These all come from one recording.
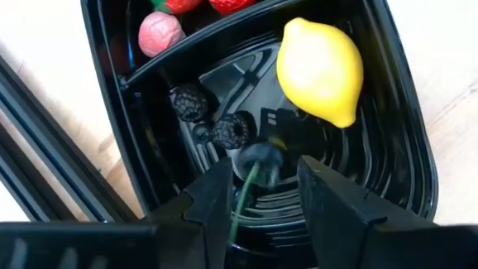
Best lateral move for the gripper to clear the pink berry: right.
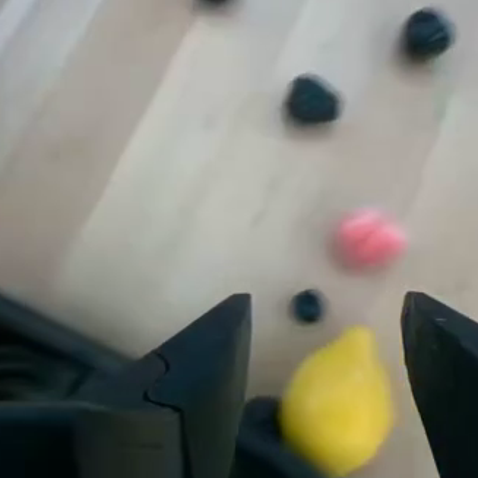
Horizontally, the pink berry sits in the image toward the right.
